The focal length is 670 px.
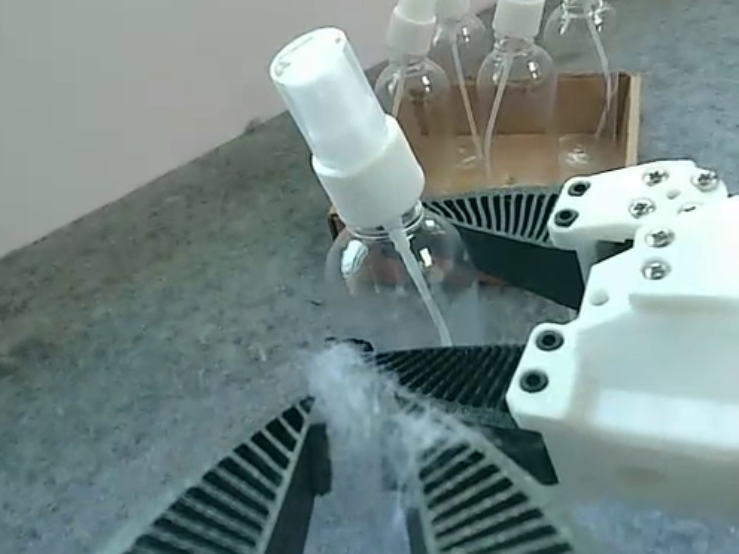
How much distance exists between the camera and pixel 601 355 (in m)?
0.128

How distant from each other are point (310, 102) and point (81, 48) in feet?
1.229

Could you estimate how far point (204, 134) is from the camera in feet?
1.735

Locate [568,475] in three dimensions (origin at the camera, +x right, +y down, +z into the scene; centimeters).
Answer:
(4.1, 4.1, 14.0)

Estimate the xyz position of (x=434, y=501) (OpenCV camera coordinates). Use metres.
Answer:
(0.009, 0.033, 0.098)

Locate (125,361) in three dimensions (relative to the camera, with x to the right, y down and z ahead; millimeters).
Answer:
(-136, 47, 375)

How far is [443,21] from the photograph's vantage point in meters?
0.381

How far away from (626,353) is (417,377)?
48 millimetres

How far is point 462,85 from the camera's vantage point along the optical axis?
416mm

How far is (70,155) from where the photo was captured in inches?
18.79

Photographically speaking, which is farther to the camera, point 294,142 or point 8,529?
point 294,142

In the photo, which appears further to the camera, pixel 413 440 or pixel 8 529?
pixel 8 529

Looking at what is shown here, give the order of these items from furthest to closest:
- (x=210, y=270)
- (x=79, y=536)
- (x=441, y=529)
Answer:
(x=210, y=270)
(x=79, y=536)
(x=441, y=529)

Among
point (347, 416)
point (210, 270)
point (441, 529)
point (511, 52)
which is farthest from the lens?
point (210, 270)

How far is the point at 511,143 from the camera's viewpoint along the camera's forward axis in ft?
1.483

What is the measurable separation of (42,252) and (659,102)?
433 mm

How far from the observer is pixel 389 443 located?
112 millimetres

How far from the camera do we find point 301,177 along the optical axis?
47.6 centimetres

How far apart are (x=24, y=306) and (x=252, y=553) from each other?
1.316 feet

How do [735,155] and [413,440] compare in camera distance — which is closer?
[413,440]

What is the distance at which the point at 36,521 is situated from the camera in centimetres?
30.8

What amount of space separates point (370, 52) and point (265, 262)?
258 mm
